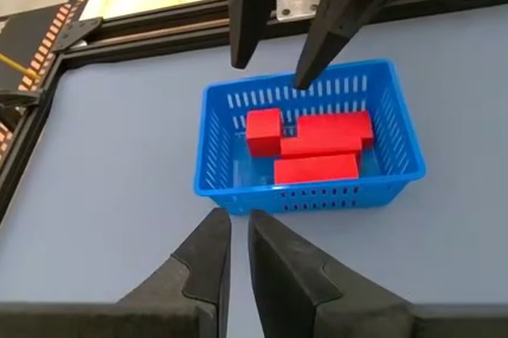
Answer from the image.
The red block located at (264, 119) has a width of 3 centimetres.
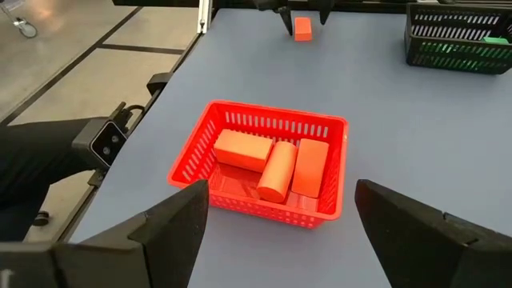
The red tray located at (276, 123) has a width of 15 centimetres.
